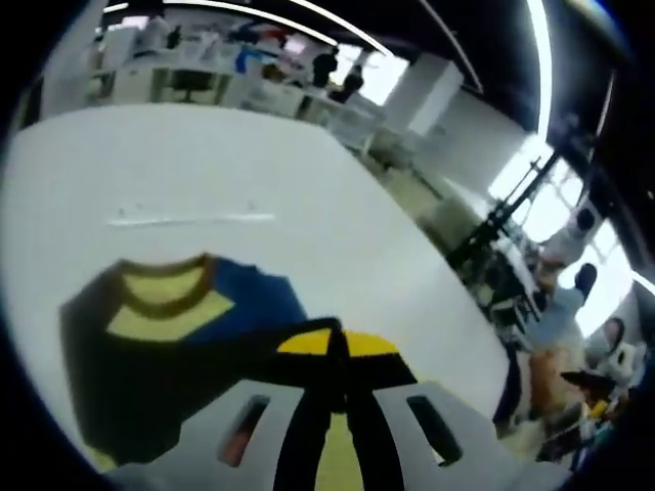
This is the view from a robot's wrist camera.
Is the gap between the camera and the surface at <276, 327> smaller than 4.7 in? Return JSON.
Answer:
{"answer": false}
Looking at this photo, what's the depth of the surface at <242, 63> (inches)? Return JSON.
Answer:
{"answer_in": 53.4}
Camera distance of the surface at <440, 374> (inches)? Return JSON.
Answer:
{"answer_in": 11.2}
closest to cam between the surface at <214, 367> and the surface at <483, 358>? Return JSON.
Answer:
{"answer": "surface at <214, 367>"}
The surface at <242, 63> from the surface at <214, 367>, distance (inches)? Return JSON.
Answer:
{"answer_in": 87.4}
Of the surface at <364, 186> and the surface at <265, 300>, which sits deeper in the scene? Return JSON.
Answer:
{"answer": "surface at <364, 186>"}
